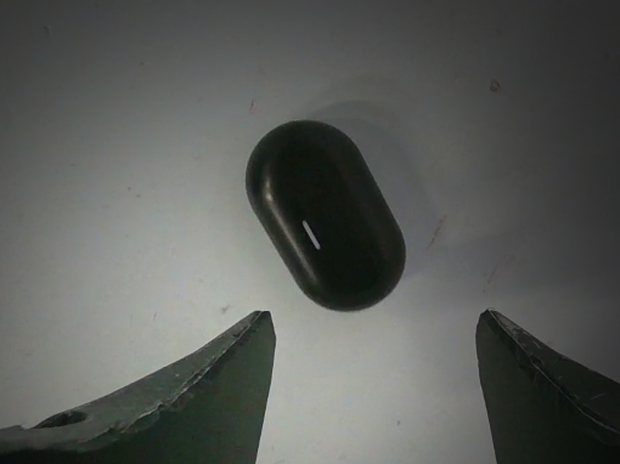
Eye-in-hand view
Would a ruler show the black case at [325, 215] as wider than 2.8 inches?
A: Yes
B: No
B

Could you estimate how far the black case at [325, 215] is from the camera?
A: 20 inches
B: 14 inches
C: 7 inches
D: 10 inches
C

